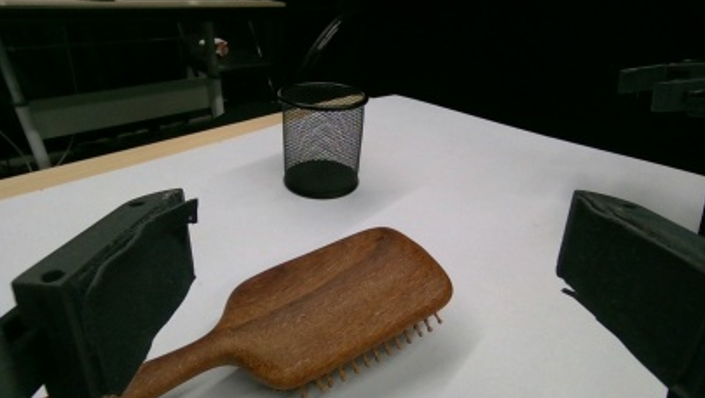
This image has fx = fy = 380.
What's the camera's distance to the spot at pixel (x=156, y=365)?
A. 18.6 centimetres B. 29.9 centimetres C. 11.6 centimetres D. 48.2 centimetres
A.
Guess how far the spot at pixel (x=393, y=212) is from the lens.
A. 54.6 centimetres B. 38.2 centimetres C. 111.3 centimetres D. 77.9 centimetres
B.
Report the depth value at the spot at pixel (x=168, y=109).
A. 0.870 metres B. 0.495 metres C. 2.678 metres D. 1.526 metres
D.
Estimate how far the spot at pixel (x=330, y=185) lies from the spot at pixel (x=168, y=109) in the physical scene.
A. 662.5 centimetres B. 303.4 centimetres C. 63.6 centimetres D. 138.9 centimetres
D.
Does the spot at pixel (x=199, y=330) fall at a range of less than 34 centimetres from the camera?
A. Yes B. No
A.
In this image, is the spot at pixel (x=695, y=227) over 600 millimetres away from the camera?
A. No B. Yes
A.
